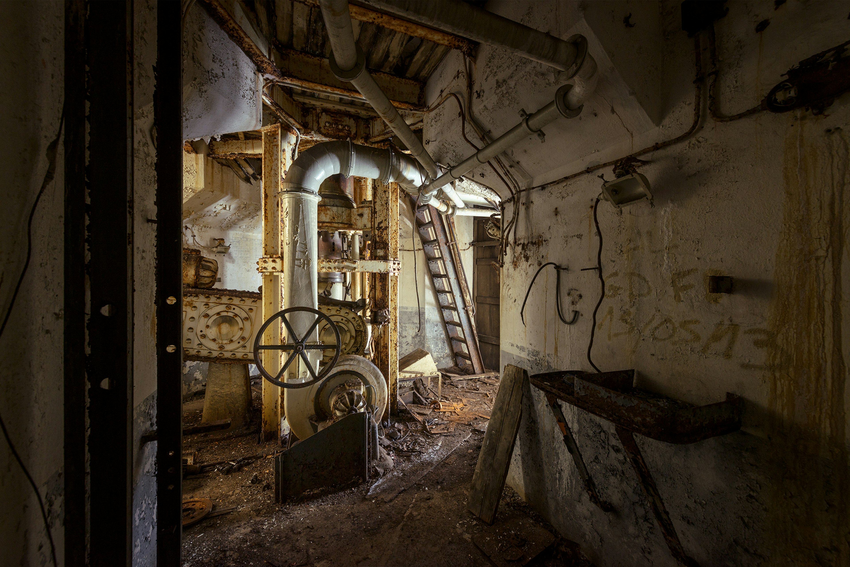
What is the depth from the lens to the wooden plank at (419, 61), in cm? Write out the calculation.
Opposite edges: (431, 41), (407, 77)
Real span across the line of sight ≈ 36.3 cm
Apparent span = √((431 − 407)² + (77 − 41)²) = 43 px
Focal length ≈ 330 px
Distance = focal length × real span ÷ apparent span = 330 × 36.3 ÷ 43 = 278.6 cm
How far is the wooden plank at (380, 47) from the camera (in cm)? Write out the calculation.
Opposite edges: (384, 27), (377, 69)
Real span across the line of sight ≈ 34.5 cm
Apparent span = √((384 − 377)² + (69 − 27)²) = 43 px
Distance = focal length × real span ÷ apparent span = 330 × 34.5 ÷ 43 = 264.8 cm
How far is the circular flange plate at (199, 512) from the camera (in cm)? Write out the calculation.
Opposite edges: (182, 508), (212, 508)
Real span across the line of sight ≈ 23.2 cm
Apparent span = 212 − 182 = 30 px
Distance = focal length × real span ÷ apparent span = 330 × 23.2 ÷ 30 = 255.2 cm
